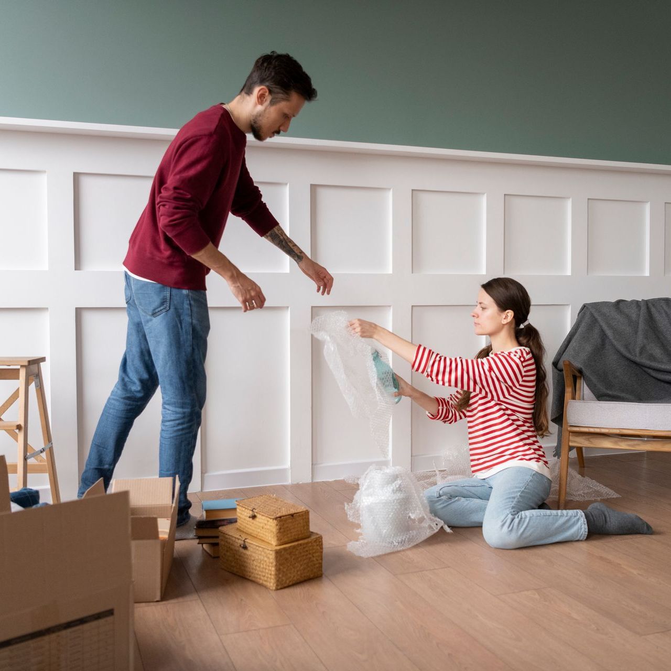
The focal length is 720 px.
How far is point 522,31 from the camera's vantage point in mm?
3180

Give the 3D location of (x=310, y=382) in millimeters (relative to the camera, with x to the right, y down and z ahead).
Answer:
(-102, 187, 2859)

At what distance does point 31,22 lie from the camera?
8.23 ft

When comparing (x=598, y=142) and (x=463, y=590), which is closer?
(x=463, y=590)

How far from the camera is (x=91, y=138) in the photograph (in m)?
2.54

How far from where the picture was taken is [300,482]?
2869 mm

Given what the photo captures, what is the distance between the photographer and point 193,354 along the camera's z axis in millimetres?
2145

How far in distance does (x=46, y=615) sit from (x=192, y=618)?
60 centimetres

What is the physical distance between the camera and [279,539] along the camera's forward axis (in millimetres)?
1799

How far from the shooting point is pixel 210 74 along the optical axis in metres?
2.72

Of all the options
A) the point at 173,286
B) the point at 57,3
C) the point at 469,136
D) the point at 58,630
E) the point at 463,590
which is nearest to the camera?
the point at 58,630

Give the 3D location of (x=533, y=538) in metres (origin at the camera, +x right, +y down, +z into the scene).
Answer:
(0.58, 0.59, 2.09)

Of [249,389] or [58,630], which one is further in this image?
[249,389]

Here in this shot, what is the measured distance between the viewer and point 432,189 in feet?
9.84

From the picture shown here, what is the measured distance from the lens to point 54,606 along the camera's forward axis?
42.5 inches

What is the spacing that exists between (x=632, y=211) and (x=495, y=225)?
758mm

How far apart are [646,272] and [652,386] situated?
29.7 inches

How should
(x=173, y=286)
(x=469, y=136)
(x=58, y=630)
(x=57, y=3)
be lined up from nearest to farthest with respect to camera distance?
(x=58, y=630) → (x=173, y=286) → (x=57, y=3) → (x=469, y=136)

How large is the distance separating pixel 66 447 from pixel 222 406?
577 mm

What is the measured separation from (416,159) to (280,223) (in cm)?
65

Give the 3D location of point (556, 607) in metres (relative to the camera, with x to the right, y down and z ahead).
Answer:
(0.52, 0.64, 1.67)

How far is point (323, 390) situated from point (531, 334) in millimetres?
906

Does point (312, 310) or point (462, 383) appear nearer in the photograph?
point (462, 383)
